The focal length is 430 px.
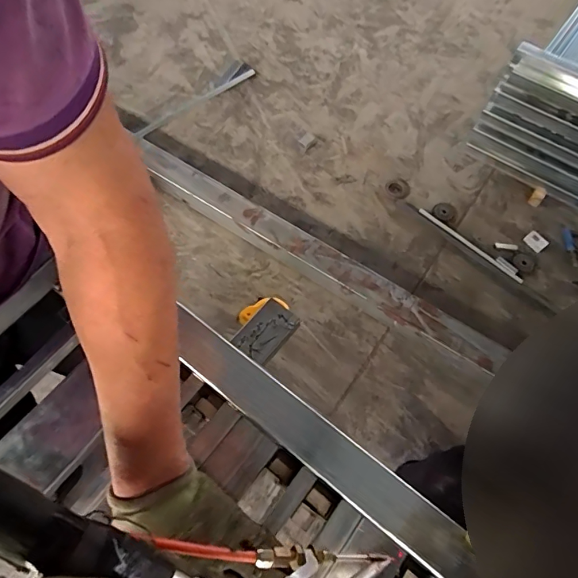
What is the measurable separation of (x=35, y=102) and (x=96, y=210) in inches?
3.10

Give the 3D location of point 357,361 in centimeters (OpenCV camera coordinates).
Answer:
(21.8, 23.1, 136.9)

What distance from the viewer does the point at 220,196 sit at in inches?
59.88

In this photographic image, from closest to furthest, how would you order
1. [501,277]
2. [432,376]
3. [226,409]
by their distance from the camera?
[226,409] < [432,376] < [501,277]

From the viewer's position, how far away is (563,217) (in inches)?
63.79

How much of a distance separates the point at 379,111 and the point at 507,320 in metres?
0.991

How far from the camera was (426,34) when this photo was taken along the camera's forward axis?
6.760ft

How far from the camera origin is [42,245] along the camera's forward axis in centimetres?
52.2

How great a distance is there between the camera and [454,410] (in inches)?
50.66

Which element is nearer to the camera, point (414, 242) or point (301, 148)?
point (414, 242)

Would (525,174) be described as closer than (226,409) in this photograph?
No

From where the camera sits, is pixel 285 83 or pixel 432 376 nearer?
pixel 432 376

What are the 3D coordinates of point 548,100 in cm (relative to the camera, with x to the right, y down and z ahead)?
(85.2, -61.8, 141.4)

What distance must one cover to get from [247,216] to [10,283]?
40.55 inches

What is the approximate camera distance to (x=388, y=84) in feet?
6.338

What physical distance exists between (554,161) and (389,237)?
61.9 centimetres

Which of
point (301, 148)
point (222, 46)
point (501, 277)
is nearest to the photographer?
point (501, 277)

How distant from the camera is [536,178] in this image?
158.7cm

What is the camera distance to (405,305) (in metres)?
1.357

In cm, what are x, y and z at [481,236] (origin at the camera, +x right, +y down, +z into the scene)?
(70.0, -19.1, 157.0)

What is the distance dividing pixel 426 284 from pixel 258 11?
1.612 metres

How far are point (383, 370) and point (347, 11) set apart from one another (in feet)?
6.013

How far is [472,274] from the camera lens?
1496mm
